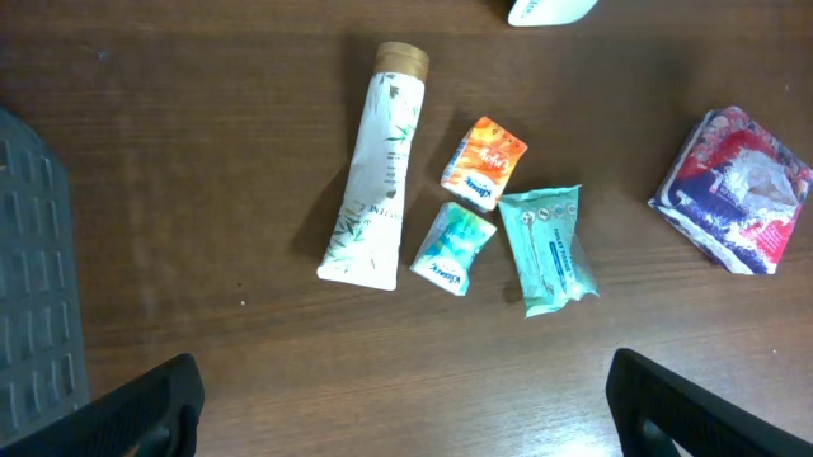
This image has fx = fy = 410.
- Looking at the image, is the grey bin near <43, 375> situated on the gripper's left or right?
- Left.
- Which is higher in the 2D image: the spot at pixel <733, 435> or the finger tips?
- The finger tips.
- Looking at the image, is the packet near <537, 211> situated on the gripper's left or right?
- Right.
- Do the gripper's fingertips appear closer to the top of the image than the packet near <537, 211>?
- No.
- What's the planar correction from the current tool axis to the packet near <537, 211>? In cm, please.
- 12.2 centimetres to the right / 8.2 centimetres down.
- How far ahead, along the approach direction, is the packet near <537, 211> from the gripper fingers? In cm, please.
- Roughly 28.4 centimetres.
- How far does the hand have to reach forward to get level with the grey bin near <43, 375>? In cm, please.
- Roughly 12.3 centimetres.
